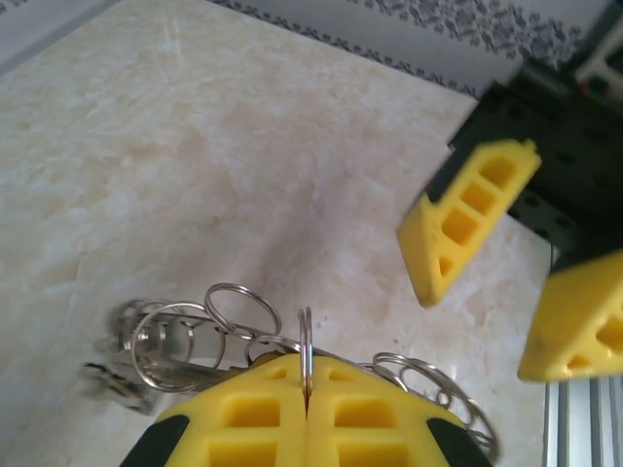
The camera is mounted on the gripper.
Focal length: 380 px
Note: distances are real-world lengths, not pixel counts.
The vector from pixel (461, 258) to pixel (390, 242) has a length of 28.9 cm.
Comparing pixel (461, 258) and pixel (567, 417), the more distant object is pixel (567, 417).
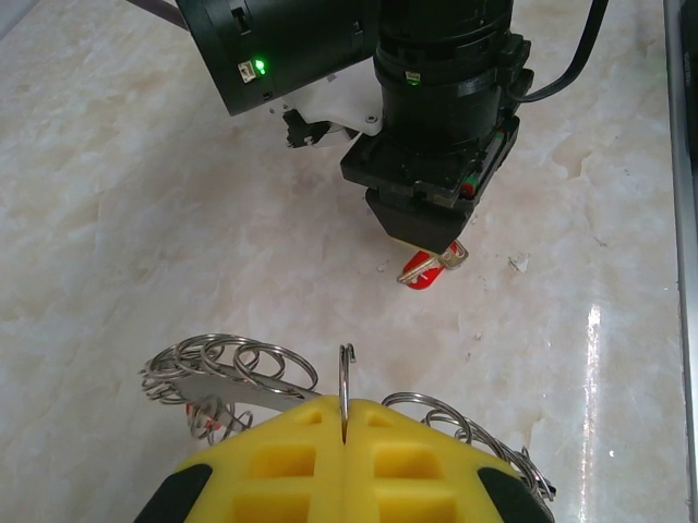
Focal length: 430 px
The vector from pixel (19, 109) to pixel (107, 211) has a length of 19.2 cm.
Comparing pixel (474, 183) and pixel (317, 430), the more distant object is pixel (474, 183).
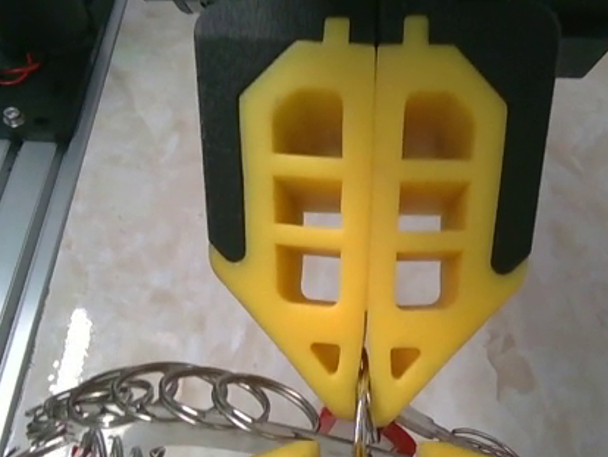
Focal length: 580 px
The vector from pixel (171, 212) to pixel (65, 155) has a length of 9.2 cm.
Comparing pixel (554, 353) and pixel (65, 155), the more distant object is pixel (65, 155).
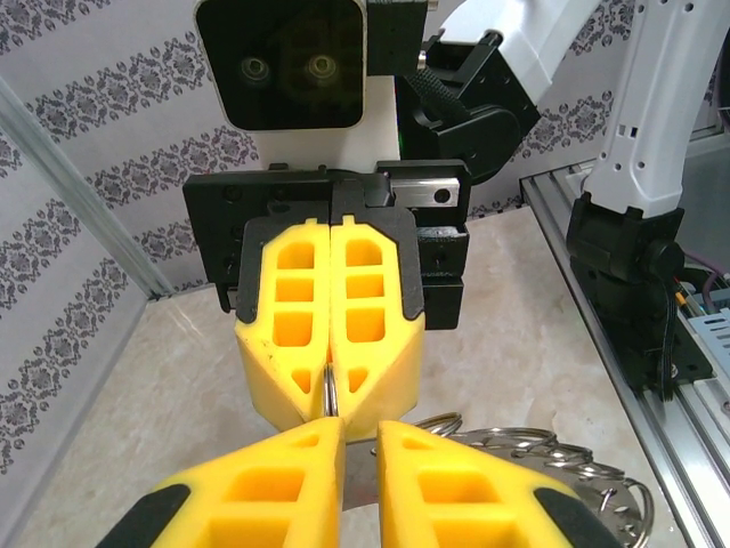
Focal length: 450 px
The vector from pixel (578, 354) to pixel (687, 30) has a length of 29.9 cm.
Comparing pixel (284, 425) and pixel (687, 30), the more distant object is pixel (687, 30).
